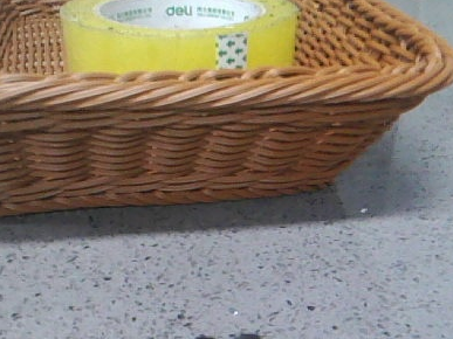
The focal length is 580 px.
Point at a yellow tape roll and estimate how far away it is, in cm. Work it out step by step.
Pixel: (101, 45)
Opposite edges: (64, 31), (296, 24)
Span in the image = sqrt((296 - 64)**2 + (31 - 24)**2) = 232 px
Physical span ~ 10.3 cm
Distance = focal length * physical span / span in the image = 580 * 10.3 / 232 = 25.8 cm
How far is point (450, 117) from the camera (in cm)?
33.8
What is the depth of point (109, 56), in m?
0.24
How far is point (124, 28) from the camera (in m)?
0.24
